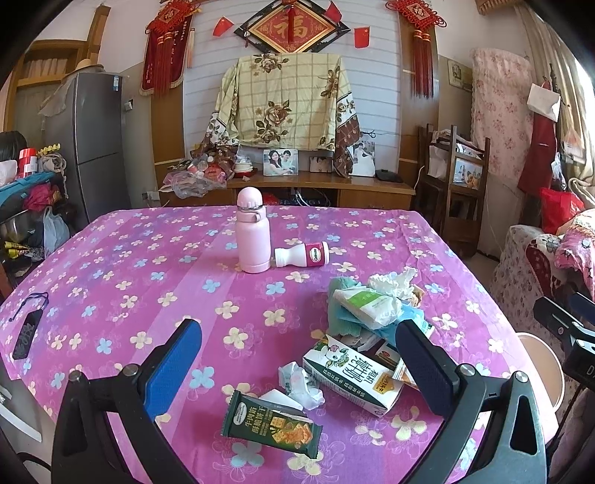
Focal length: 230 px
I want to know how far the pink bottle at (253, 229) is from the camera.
42 cm.
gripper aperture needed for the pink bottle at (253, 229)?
7 cm.
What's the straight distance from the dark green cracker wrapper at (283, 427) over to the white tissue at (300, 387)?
5 cm.
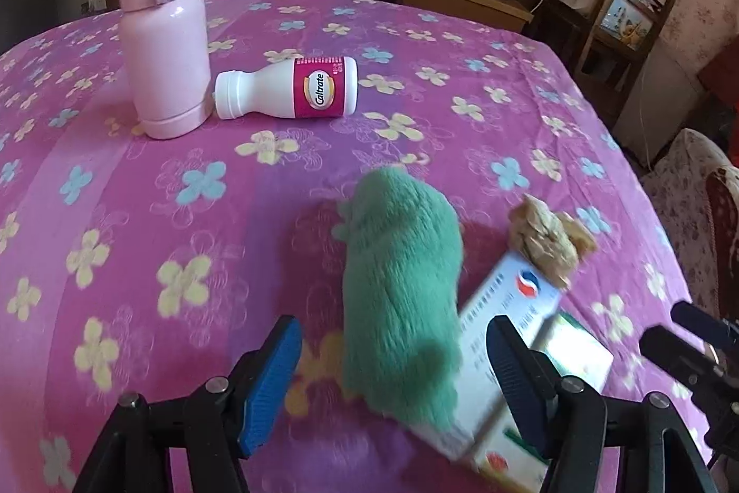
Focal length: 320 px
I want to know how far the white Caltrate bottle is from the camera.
21 cm.
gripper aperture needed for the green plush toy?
5 cm.
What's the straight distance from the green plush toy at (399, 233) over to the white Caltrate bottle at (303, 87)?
14 cm.
